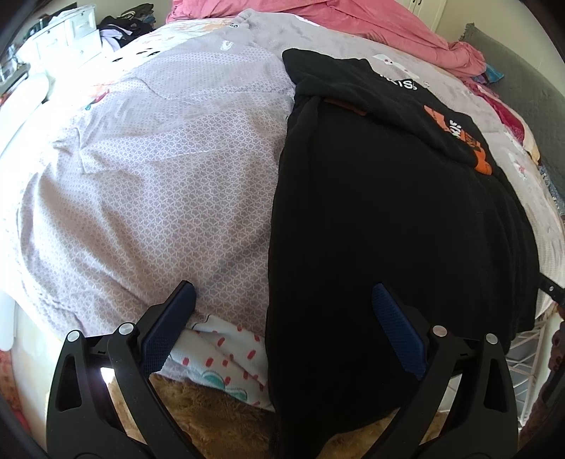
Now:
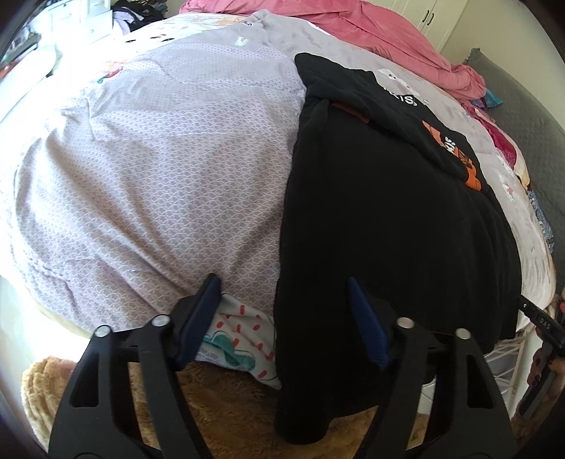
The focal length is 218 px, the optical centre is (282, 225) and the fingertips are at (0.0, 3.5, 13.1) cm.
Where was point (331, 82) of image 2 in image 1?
[321, 77]
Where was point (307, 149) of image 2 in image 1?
[295, 156]
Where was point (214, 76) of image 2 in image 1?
[198, 87]
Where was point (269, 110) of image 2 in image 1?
[252, 119]
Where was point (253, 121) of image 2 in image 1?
[236, 133]
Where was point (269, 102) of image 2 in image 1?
[253, 110]
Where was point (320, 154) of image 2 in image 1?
[310, 161]
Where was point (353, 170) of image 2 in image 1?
[348, 173]
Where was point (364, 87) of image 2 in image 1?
[358, 78]
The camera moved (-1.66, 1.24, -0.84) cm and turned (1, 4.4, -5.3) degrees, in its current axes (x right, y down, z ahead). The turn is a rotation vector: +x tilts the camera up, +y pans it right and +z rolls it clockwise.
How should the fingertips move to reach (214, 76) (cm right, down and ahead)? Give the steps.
Match in image 1: (198, 87)
Lens distortion: large, but it has little effect on this depth
Corrected for the turn = (198, 87) rotated by (-1, -4.4, 5.3) degrees = (193, 80)
Shift in x = 193 - 214 = -21 px
Pixels from centre = 193 - 282 = -89 px
Depth = (focal length * move right - pixels from centre * move ahead) / shift = (218 * (-1.66) - (-89) * (-0.84)) / (-21) = (-361.88 - 74.76) / (-21) = -436.64 / (-21) = 20.8 cm
Right of the camera ≈ -8.2 cm
Down from the camera ≈ -18.0 cm
Offset = (right, down, depth) - fingertips = (-8.2, -18.0, 20.8) - (0.0, 3.5, 13.1) = (-8.2, -21.5, 7.7) cm
Between the fingers? no
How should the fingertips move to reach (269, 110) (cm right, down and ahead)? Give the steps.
Match in image 1: (252, 119)
Lens distortion: large, but it has little effect on this depth
Corrected for the turn = (252, 119) rotated by (-1, -4.4, 5.3) degrees = (245, 119)
Shift in x = 245 - 269 = -24 px
Pixels from centre = 245 - 282 = -37 px
Depth = (focal length * move right - pixels from centre * move ahead) / shift = (218 * (-1.66) - (-37) * (-0.84)) / (-24) = (-361.88 - 31.08) / (-24) = -392.96 / (-24) = 16.4 cm
Right of the camera ≈ -1.1 cm
Down from the camera ≈ -9.6 cm
Offset = (right, down, depth) - fingertips = (-1.1, -9.6, 16.4) - (0.0, 3.5, 13.1) = (-1.1, -13.1, 3.3) cm
Between the fingers? no
